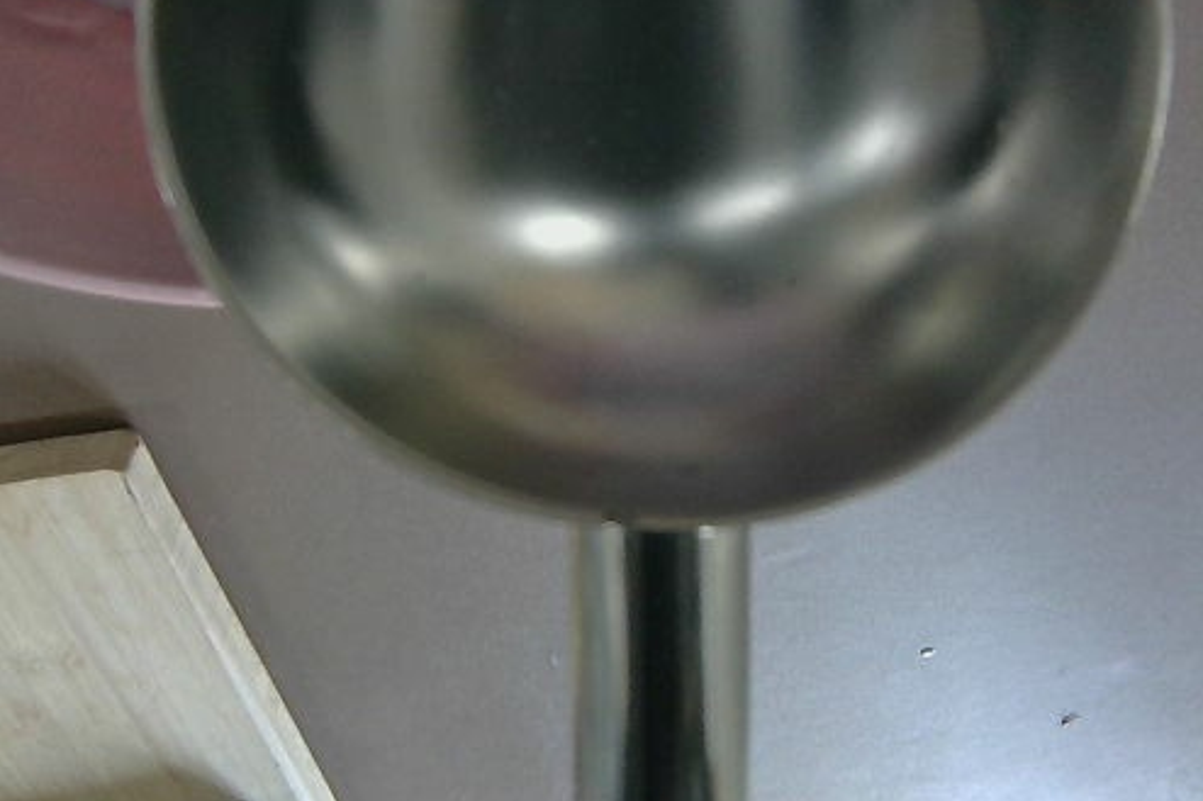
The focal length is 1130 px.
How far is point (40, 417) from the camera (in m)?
0.298
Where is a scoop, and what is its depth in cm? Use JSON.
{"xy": [653, 113], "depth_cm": 12.4}
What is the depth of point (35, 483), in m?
0.289
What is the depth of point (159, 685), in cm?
34.5
